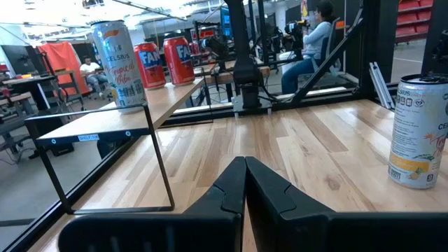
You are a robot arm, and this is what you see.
Give me the range from the camera to the silver canned beverage at (117, 64). Report lengths in m.
=> That's 0.414 m.
Longest side of the silver canned beverage at (117, 64) — how long? Report lengths in m.
=> I'd say 0.153 m.
